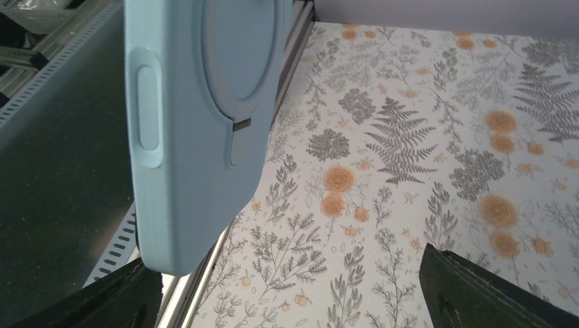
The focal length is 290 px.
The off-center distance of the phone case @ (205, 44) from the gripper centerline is 0.022 meters left.
